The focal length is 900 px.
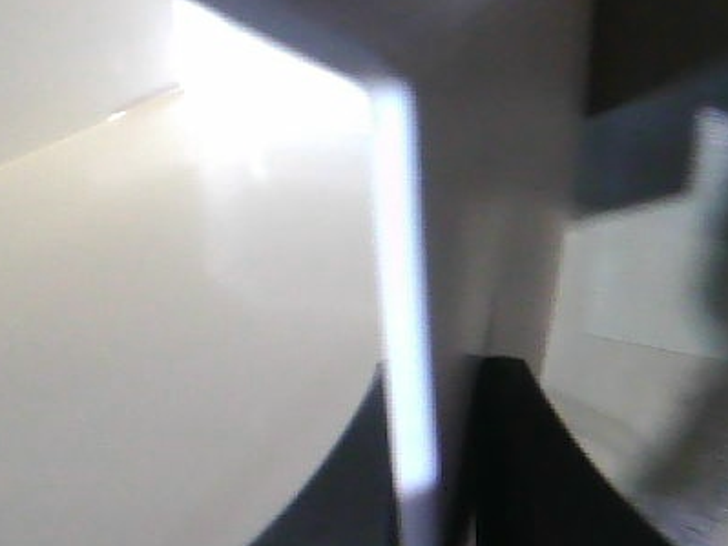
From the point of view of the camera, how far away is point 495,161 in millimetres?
141

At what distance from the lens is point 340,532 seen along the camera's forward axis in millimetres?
80

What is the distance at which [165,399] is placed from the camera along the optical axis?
310 mm

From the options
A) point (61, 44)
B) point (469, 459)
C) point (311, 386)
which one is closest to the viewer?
point (469, 459)

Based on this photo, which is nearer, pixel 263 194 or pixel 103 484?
pixel 103 484

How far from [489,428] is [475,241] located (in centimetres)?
2.8

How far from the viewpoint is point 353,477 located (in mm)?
89

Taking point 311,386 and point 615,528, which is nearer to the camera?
point 615,528

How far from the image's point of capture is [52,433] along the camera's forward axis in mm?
285

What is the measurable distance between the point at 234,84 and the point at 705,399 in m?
0.392

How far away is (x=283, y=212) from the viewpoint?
47.2cm

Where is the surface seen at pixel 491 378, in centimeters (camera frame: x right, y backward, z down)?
(1.6, -11.0, 1.3)

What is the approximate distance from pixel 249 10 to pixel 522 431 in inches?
2.02

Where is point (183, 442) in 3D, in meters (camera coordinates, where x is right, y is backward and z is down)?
(-0.055, -0.290, 0.052)

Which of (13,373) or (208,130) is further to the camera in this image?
(208,130)

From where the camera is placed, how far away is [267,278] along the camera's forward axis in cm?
39.9

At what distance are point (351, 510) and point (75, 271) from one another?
0.328m

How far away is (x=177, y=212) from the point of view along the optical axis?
45.2cm

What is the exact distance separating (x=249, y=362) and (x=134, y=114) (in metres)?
0.247

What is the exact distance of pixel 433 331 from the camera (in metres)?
0.089

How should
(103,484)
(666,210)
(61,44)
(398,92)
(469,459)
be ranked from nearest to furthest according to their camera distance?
(398,92), (469,459), (103,484), (61,44), (666,210)

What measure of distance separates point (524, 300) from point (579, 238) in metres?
0.434

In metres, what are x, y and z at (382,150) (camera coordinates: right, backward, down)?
(0.002, -0.075, -0.010)
